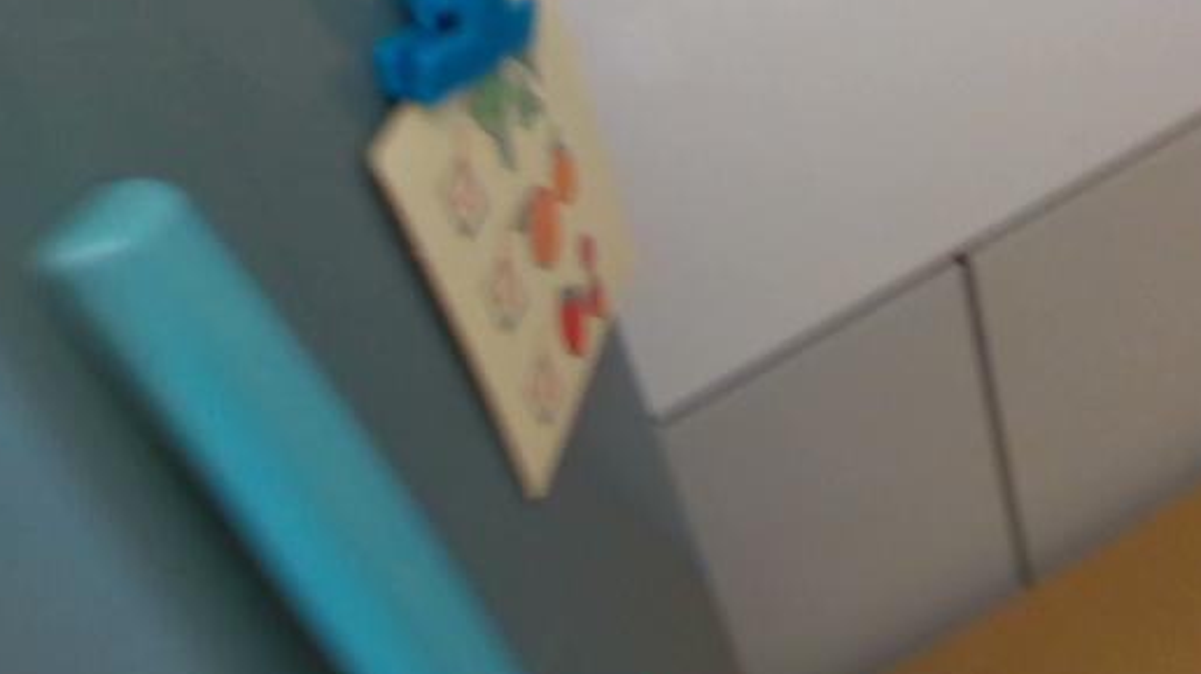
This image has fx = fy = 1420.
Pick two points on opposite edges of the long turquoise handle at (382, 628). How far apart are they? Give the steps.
True size ≈ 2.1 cm
Edges: (334, 665), (457, 572)
Apparent size = sqrt((457 - 334)^2 + (665 - 572)^2) = 154 px
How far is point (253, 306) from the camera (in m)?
0.168
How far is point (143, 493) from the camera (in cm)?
16.3
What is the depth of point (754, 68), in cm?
48.8
